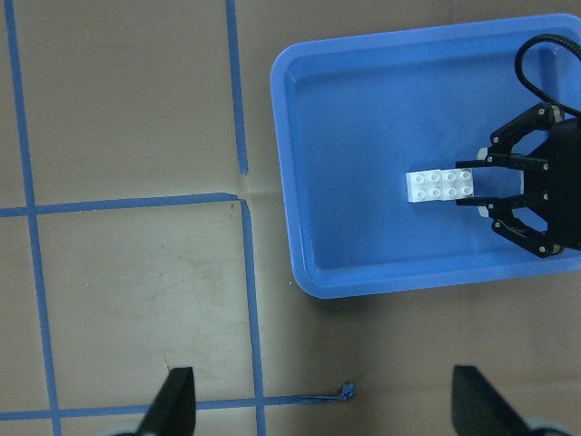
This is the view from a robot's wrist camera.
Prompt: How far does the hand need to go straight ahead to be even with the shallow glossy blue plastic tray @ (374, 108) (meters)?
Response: 0.318 meters

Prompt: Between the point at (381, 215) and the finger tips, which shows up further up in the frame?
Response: the point at (381, 215)

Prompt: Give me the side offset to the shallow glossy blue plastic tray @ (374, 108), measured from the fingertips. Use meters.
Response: 0.074 meters to the right

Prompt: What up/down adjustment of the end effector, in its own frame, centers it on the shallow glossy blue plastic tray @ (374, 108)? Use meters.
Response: 0.144 meters up

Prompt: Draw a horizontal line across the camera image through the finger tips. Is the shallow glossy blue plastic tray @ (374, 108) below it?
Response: no

